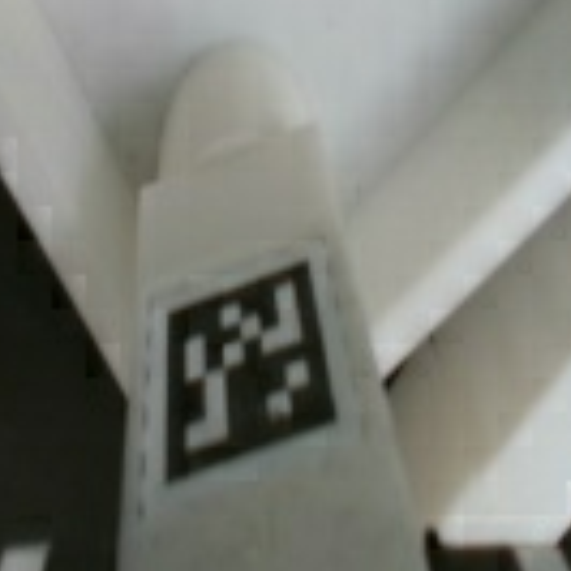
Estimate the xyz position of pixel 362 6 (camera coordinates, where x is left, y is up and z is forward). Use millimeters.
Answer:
(-15, 31, 133)

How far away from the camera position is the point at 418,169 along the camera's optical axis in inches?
5.53

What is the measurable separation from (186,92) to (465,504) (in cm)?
7.1

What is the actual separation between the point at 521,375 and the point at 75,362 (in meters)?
0.094

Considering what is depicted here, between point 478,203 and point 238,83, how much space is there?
0.151ft

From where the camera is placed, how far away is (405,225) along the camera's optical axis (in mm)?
136

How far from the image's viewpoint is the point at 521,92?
0.431ft

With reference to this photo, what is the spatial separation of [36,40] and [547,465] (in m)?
0.106

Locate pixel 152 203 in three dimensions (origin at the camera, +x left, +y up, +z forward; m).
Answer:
(0.022, 0.007, 0.109)

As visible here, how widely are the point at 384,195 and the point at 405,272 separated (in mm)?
16

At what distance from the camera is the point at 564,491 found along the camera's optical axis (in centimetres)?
13.9

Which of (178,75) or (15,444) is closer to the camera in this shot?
(178,75)

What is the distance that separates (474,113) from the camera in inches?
5.40

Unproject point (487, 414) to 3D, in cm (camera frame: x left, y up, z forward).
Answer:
(-3.9, -1.4, 13.8)

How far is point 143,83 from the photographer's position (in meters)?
0.132

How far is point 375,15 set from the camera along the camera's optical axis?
134mm

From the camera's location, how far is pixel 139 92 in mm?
132

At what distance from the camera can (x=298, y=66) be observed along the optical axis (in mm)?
135
